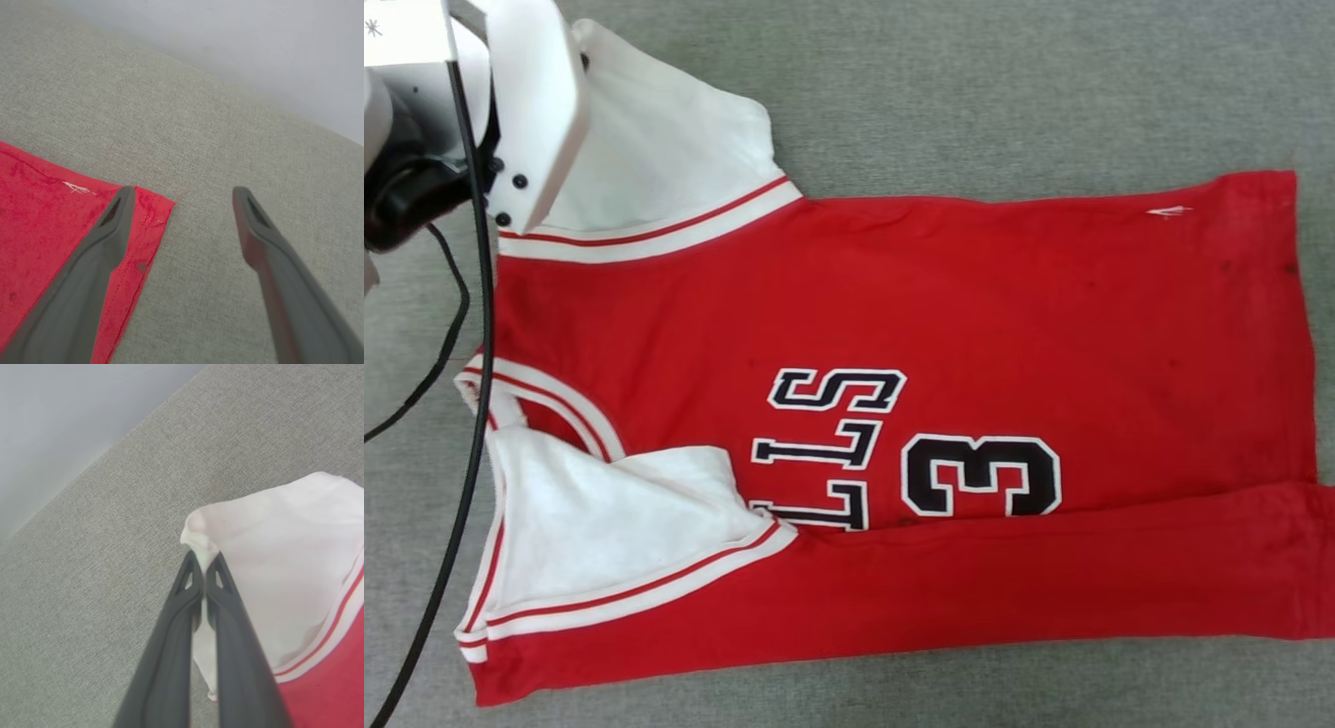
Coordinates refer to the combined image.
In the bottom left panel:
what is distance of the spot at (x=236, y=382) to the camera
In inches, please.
About 8.1 in
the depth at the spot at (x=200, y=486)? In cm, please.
About 19.3 cm
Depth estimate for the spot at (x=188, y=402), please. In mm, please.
About 217 mm
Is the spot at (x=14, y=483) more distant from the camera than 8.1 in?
Yes
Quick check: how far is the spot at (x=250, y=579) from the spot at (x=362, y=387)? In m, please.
About 0.173 m
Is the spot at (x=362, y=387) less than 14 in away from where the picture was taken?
Yes
